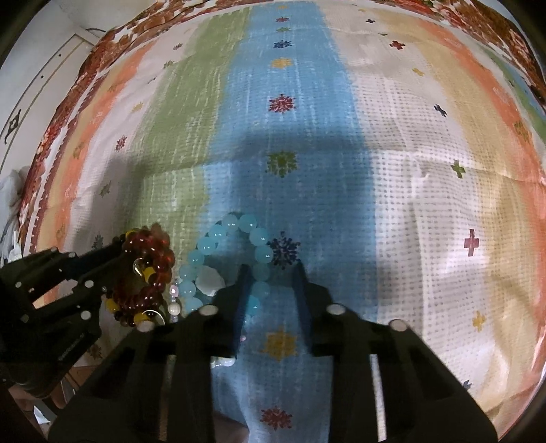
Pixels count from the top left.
- What's the distance from my viewpoint to point (348, 260)? Measure in inches.
= 4.6
- is point (410, 191) more distant from the lens than point (175, 205)
True or false?
= false
- Compute the norm of the vector from point (410, 191) to point (175, 205). Measure in inches.
= 6.7
- Tell me how far into the scene point (400, 173) sits, measured from the camera. Measure in inches.
= 4.8
